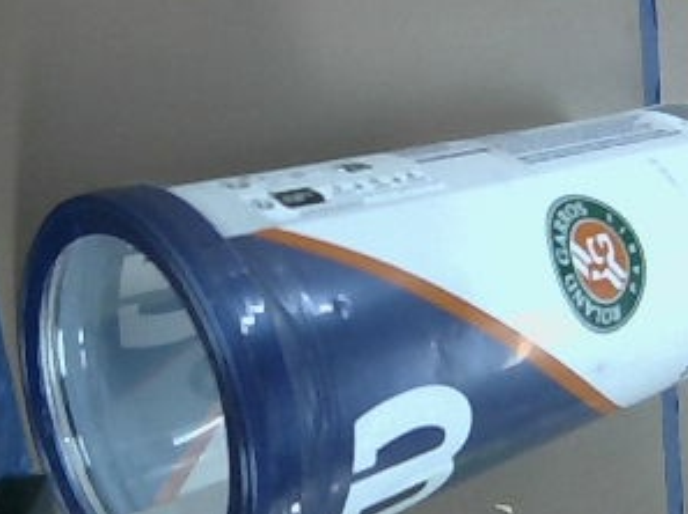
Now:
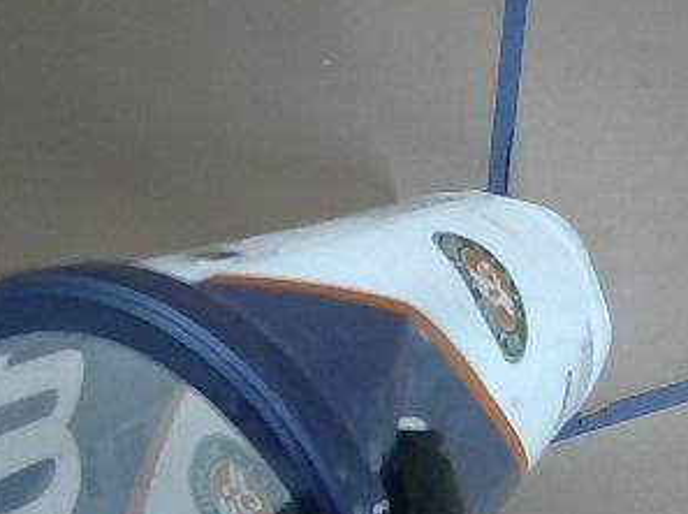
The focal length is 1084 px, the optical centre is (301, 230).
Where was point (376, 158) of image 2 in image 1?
out of view
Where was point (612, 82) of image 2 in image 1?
out of view
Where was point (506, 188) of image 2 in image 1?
[655, 13]
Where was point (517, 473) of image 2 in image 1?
moved
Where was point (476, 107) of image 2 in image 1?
out of view
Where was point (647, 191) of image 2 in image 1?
out of view
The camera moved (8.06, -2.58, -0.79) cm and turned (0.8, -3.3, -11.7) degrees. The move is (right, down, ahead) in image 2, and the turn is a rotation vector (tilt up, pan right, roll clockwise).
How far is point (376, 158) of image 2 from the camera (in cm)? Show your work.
Same point in image 1: out of view, so can't triangulate
Depth by eye ~ 32.3 cm
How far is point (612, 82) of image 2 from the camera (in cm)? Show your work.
Same point in image 1: out of view, so can't triangulate
Depth by eye ~ 37.6 cm
